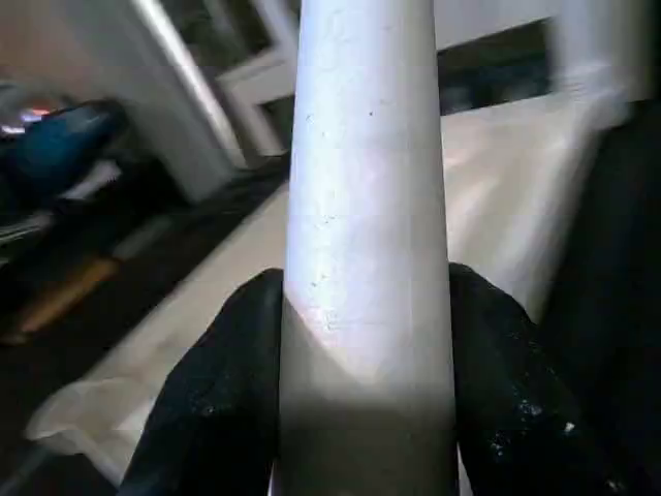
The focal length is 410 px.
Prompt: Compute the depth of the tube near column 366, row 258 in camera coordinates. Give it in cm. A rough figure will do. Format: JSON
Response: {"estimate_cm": 8}

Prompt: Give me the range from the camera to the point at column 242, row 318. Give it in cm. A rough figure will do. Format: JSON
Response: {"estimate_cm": 8}

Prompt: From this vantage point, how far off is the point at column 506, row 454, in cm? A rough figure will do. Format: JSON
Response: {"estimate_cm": 6}

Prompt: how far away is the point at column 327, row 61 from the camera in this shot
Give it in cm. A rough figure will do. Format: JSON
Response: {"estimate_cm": 10}

